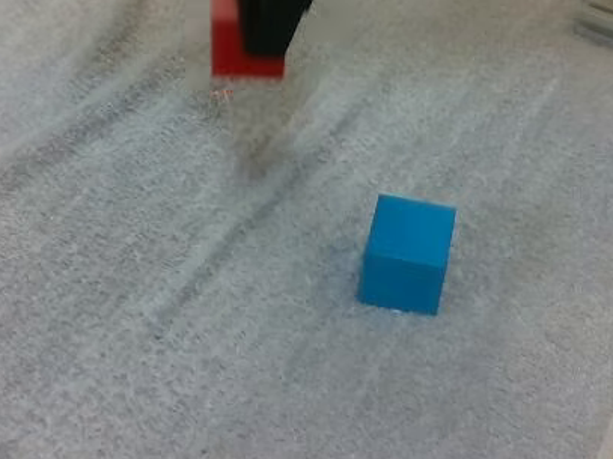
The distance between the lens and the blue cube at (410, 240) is 45.7 cm.
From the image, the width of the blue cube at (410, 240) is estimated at 4.0 cm.
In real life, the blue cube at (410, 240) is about 5.7 cm long.
